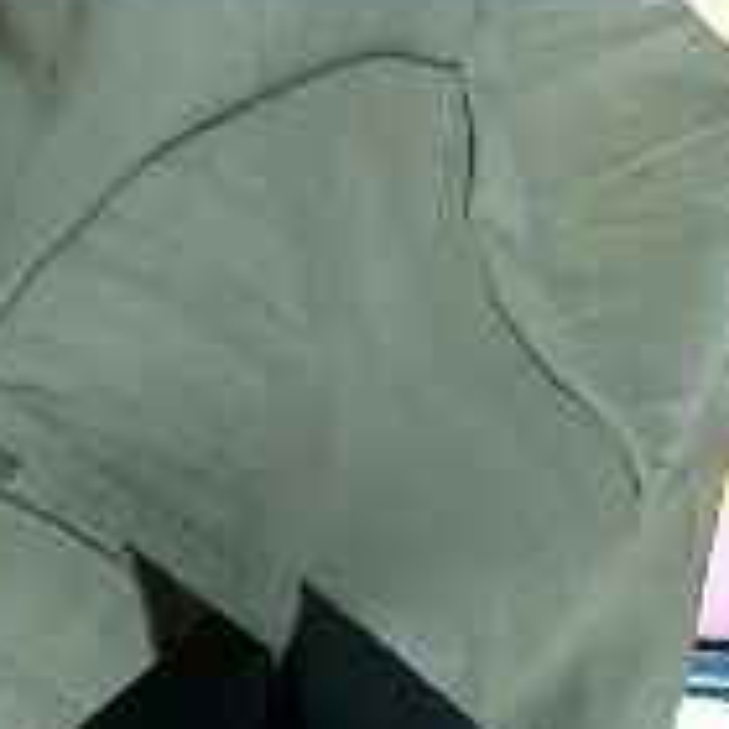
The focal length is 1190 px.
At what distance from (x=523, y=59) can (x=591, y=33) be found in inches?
0.64

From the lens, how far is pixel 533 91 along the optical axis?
294 mm

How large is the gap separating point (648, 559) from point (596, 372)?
0.060 m

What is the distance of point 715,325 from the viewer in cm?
30.7

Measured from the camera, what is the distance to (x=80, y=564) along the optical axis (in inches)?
13.58

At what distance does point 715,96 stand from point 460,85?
59 mm

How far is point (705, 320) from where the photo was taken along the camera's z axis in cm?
30.6

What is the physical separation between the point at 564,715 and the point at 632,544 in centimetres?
5.7

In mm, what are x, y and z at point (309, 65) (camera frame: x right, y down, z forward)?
(-13, -68, 281)

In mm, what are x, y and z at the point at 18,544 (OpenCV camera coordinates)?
(-102, 53, 344)

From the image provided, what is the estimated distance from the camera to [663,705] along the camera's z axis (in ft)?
1.155

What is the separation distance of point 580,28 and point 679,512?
0.129m

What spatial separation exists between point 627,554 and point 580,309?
2.81 inches

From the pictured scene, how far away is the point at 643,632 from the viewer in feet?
1.122

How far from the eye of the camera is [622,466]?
31.8 centimetres

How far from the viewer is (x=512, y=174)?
29.9cm

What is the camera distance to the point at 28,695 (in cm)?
35.3

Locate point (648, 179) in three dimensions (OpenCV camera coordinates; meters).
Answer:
(0.068, -0.044, 0.300)
